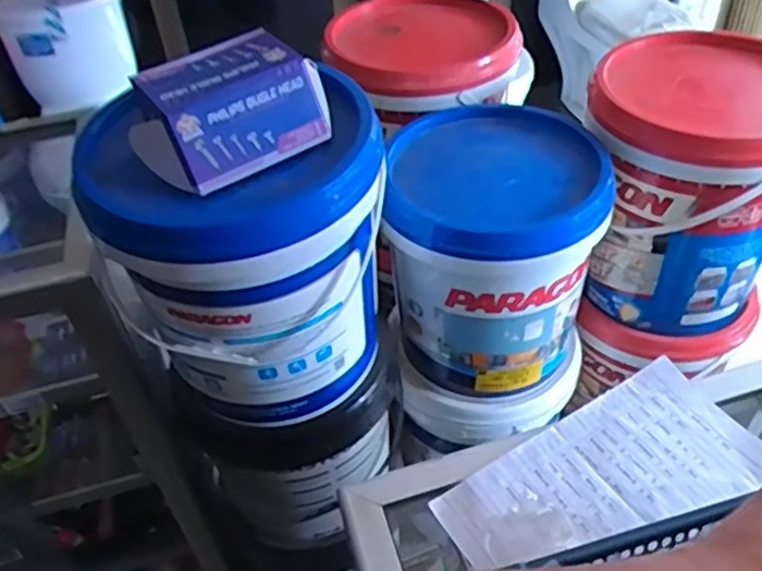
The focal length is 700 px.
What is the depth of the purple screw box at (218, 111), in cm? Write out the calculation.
Endpoints: (132, 149), (320, 79)
True span ≈ 18.2 cm
Apparent span = √((320 − 132)² + (149 − 79)²) = 201 px
Depth = focal length × true span / apparent span = 700 × 18.2 / 201 = 63.4 cm
